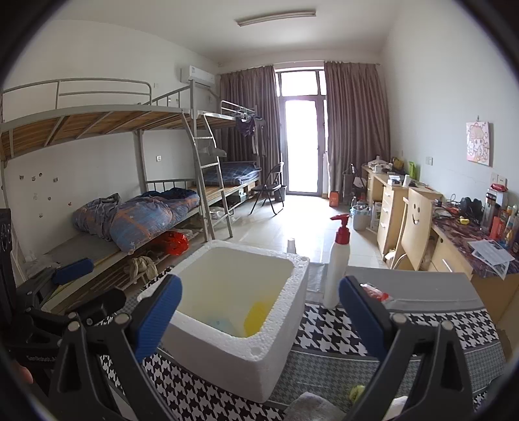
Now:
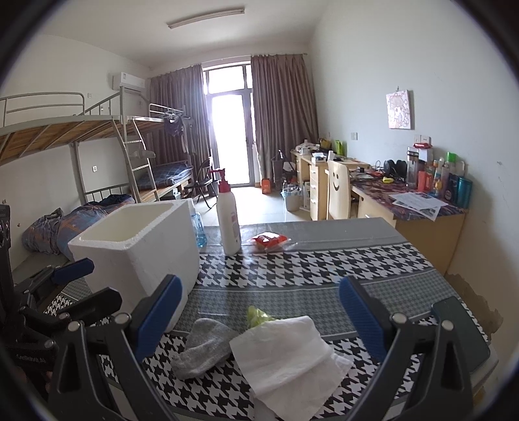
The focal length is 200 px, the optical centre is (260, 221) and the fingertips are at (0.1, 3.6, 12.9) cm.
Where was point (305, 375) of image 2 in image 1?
out of view
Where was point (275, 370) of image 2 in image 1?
out of view
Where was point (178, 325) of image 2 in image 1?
[273, 395]
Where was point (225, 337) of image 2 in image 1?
[331, 417]
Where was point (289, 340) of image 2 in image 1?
out of view
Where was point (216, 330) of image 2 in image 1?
[322, 409]
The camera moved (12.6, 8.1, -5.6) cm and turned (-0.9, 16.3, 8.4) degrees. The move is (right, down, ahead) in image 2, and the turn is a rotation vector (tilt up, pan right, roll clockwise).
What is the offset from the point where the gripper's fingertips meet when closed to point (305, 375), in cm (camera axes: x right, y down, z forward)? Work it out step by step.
Same point in image 1: out of view, so can't triangulate
Depth ~ 17.6 cm
Right of the camera ~ 5.3 cm
Down from the camera ~ 18.0 cm
From the fingertips = (right, down, depth) - fingertips = (5.3, 18.0, 17.6) - (0.1, 3.6, 12.9) = (5.2, 14.4, 4.7) cm
Would closing now pinch that exact spot? no
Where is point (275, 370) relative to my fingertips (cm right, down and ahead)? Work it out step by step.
Same point in image 1: out of view, so can't triangulate
Depth ~ 17.8 cm
Right of the camera ~ 1.8 cm
Down from the camera ~ 16.8 cm
From the fingertips = (right, down, depth) - fingertips = (1.8, 16.8, 17.8) - (0.1, 3.6, 12.9) = (1.7, 13.2, 4.9) cm
Would closing now pinch that exact spot? no
